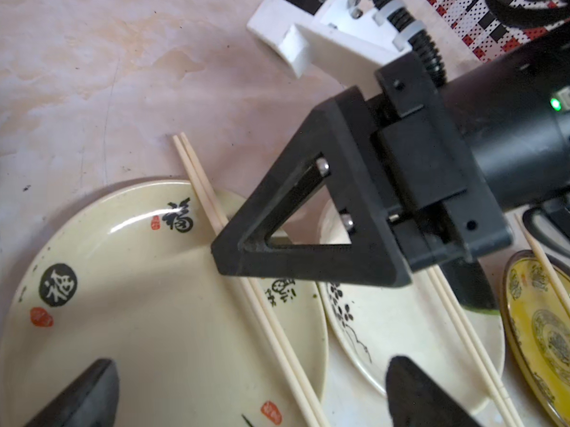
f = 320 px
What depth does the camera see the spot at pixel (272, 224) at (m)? It's 0.139 m away.
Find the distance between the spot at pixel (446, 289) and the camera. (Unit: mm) I'd estimate 241 mm.
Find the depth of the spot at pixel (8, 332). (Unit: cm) The spot at pixel (8, 332) sits about 12.1 cm away.
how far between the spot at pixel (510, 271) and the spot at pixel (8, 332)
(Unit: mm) I'd say 339 mm.
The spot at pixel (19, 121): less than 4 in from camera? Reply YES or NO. NO
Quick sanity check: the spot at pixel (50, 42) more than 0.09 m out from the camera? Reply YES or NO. YES
